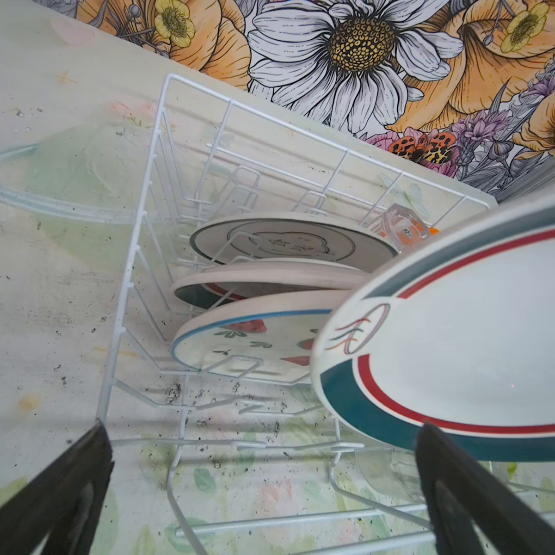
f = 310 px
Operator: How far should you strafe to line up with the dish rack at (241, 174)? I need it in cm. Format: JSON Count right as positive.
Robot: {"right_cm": -2.8}
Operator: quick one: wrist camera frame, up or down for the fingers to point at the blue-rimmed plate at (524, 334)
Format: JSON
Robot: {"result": "up"}
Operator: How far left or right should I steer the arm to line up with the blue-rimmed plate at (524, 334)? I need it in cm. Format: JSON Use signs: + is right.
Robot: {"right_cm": 10.3}
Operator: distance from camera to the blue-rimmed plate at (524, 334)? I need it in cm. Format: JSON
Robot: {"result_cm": 12.2}
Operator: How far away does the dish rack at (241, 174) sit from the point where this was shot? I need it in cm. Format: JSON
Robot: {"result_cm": 43.2}
